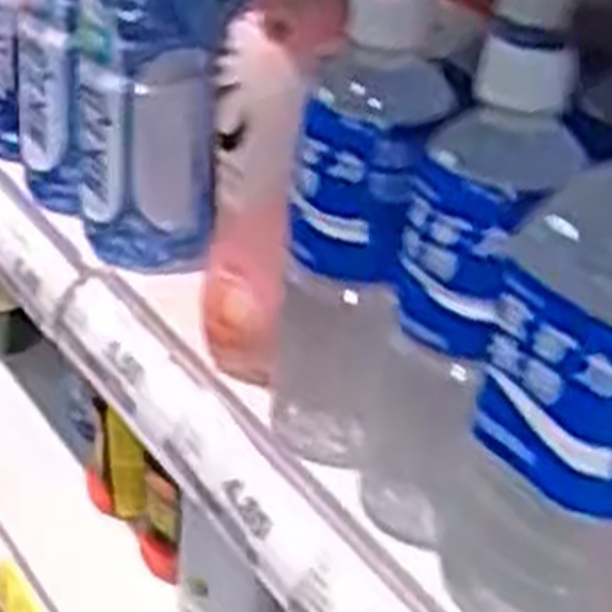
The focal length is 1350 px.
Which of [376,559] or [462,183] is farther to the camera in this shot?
[376,559]

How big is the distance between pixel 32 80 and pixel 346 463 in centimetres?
30.5

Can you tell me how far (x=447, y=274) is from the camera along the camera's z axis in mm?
510

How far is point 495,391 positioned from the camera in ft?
1.61

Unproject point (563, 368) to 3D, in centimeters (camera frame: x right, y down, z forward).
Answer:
(8.4, 2.1, 45.7)

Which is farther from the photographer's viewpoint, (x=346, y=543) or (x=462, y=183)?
(x=346, y=543)

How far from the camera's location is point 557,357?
1.502 feet

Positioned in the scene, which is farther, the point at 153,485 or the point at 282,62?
the point at 153,485

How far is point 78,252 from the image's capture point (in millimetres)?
747

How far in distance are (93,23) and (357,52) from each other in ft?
0.68

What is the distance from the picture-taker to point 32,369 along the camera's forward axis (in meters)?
1.17

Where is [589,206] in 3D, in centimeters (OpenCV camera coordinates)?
(9.3, -3.2, 47.0)

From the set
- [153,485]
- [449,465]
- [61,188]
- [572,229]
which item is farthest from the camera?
[153,485]

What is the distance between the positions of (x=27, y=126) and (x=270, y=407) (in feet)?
0.84

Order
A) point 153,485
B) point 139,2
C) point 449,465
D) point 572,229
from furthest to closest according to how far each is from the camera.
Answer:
point 153,485 > point 139,2 > point 449,465 > point 572,229

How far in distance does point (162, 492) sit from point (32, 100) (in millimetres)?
289

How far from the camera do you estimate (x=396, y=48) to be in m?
0.56

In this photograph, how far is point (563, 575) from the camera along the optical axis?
19.20 inches

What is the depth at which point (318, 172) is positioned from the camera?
0.55m

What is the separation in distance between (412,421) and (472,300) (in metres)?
0.08

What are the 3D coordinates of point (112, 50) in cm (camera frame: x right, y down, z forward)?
(-9.9, -12.9, 69.7)

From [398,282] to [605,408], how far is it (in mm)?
134

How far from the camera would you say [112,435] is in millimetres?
994
